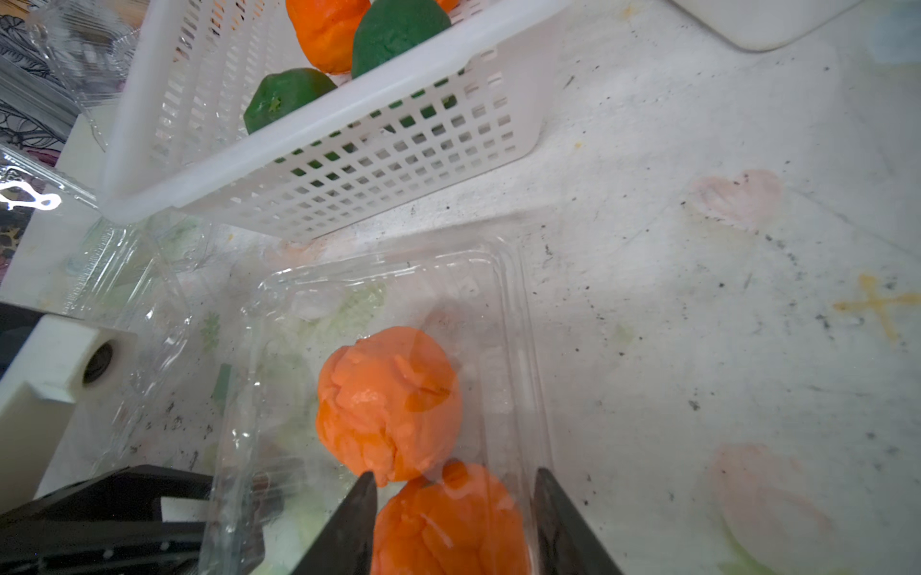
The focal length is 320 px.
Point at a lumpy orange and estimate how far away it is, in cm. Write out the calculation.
Location: (388, 416)
Opposite edges: (318, 436), (457, 380)
Size in the image = √((457 − 318)² + (436 − 380)²) = 150 px
Physical size ≈ 6.7 cm
Depth = focal length × physical size ÷ size in the image = 320 × 6.7 ÷ 150 = 14.3 cm
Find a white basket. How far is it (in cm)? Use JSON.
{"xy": [439, 116], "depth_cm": 15.0}
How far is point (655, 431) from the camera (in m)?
0.14
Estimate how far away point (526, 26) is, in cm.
10.7
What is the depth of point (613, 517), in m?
0.14
